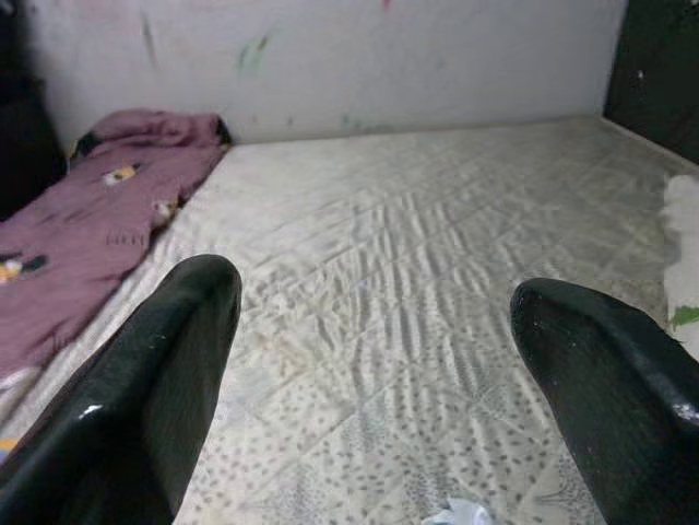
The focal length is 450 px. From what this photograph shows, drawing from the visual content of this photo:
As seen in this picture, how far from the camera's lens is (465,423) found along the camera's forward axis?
53.1cm

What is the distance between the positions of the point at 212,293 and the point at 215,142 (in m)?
1.438

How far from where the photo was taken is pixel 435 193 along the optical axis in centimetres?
107.2

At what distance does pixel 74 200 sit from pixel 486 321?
3.505 feet

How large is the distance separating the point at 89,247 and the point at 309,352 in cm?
60.4

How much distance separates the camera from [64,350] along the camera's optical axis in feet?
2.321

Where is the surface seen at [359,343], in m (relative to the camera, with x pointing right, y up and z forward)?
(0.010, -0.119, 0.659)

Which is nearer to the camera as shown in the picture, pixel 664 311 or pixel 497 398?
pixel 497 398

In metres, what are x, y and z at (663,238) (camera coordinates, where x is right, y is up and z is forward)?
(0.592, 0.048, 0.840)

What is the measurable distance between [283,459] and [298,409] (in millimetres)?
70

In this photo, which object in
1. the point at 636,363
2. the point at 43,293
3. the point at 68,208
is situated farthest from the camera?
the point at 68,208

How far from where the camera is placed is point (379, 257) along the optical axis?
849mm

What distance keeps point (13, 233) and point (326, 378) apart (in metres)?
0.897

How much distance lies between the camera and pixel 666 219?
791 millimetres

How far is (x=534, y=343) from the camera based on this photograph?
0.309ft

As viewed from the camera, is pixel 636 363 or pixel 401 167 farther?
pixel 401 167

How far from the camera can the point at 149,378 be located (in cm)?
6.2

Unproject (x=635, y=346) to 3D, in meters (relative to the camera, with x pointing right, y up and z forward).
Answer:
(0.043, -0.012, 0.067)

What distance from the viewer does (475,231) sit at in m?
0.908

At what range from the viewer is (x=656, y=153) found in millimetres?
1172

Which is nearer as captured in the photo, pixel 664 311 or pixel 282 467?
pixel 282 467

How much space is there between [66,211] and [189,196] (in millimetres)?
294

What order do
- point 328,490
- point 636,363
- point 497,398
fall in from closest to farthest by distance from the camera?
1. point 636,363
2. point 328,490
3. point 497,398
